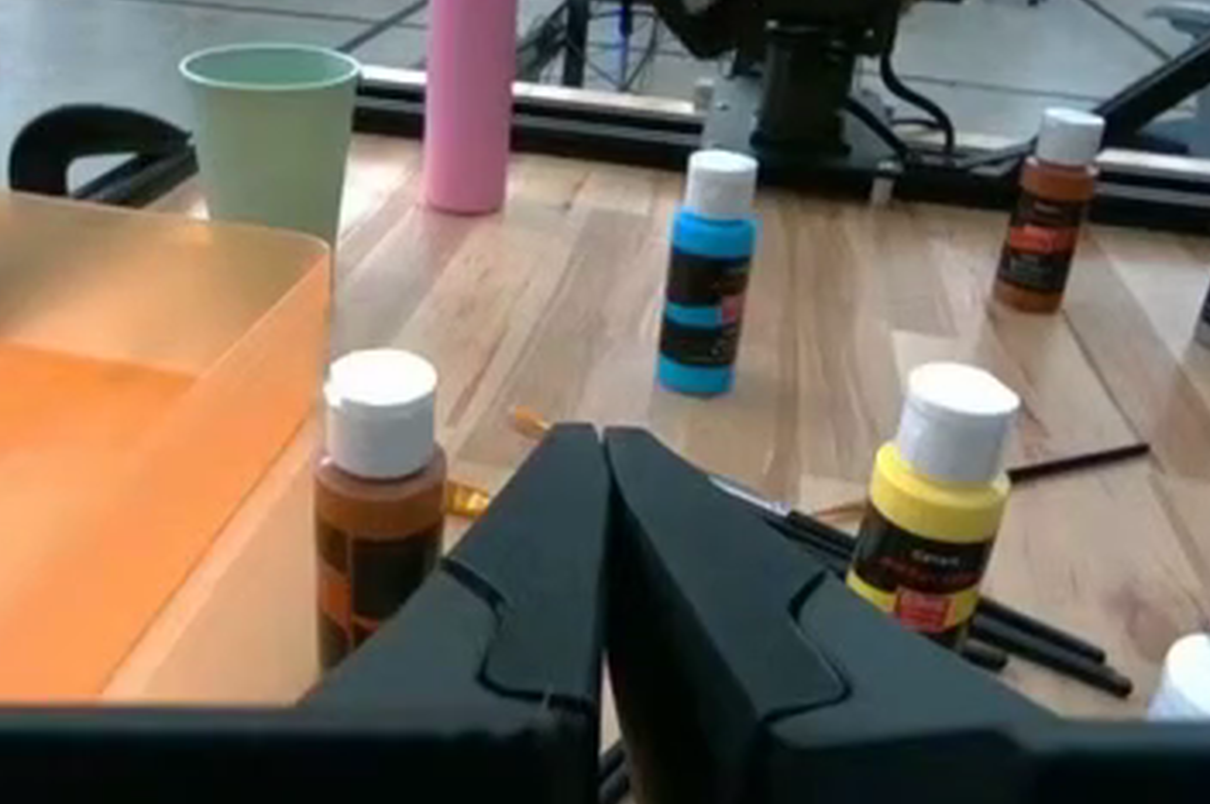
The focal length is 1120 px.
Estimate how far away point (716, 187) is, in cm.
42.7
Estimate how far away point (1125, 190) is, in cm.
72.7
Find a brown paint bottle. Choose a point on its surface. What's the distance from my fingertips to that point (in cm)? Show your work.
Where the fingertips would meet: pixel (599, 499), depth ≈ 11.0 cm
Brown paint bottle: pixel (376, 479), depth ≈ 26.6 cm
Ahead = object depth − fingertip depth = 26.6 − 11.0 = 15.6 cm
Right of the fingertips ≈ -3.9 cm
Down from the fingertips ≈ 2.3 cm
Total distance = √(ahead² + right² + down²) = √(15.6² + (-3.9)² + 2.3²) = 16.2 cm
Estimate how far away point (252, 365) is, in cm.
35.8
